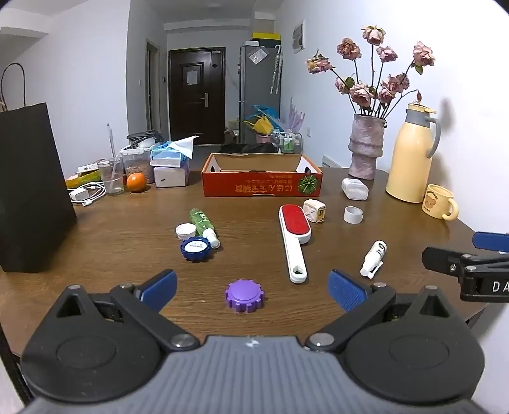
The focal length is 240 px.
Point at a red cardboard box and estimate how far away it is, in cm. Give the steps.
Pixel: (239, 174)
Opposite edges: (202, 174), (322, 176)
Apparent span = √((322 − 202)² + (176 − 174)²) = 120 px
True span ≈ 31.7 cm
Depth = focal length × true span / apparent span = 240 × 31.7 / 120 = 63.4 cm
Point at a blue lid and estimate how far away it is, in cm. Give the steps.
Pixel: (195, 249)
Opposite edges: (180, 249), (211, 249)
Apparent span = 211 − 180 = 31 px
True span ≈ 5.4 cm
Depth = focal length × true span / apparent span = 240 × 5.4 / 31 = 41.8 cm
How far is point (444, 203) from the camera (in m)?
0.519
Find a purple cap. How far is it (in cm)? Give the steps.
Pixel: (244, 295)
Opposite edges: (225, 295), (264, 296)
Apparent span = √((264 − 225)² + (296 − 295)²) = 39 px
True span ≈ 5.3 cm
Depth = focal length × true span / apparent span = 240 × 5.3 / 39 = 32.6 cm
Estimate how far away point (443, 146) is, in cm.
63.5
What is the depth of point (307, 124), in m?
2.071
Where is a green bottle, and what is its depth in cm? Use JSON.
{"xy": [204, 226], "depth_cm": 44.8}
